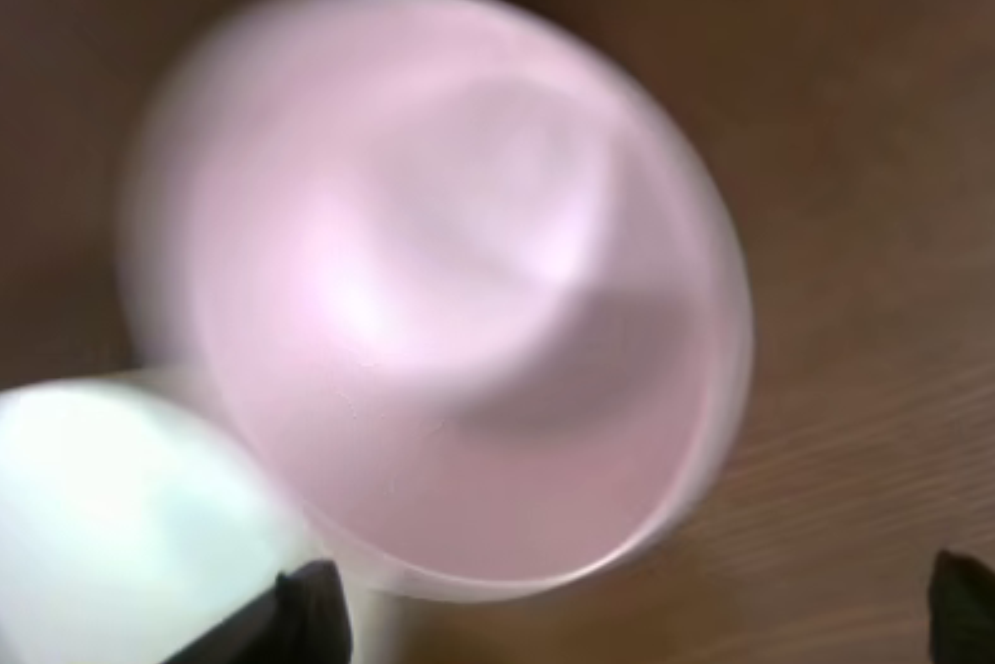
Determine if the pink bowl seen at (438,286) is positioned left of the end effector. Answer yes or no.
Yes.
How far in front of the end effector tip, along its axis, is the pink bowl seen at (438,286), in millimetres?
About 111 millimetres.
